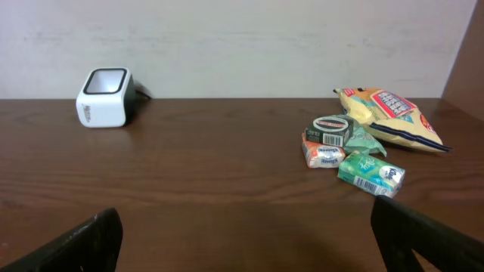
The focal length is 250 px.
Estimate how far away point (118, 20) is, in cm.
52.5
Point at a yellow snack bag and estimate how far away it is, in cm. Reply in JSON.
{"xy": [392, 119], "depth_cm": 39.4}
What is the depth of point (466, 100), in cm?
57.3
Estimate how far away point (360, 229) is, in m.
0.289
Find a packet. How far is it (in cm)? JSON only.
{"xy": [373, 174], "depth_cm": 32.7}
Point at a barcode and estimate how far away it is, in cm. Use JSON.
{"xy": [333, 140], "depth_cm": 38.5}
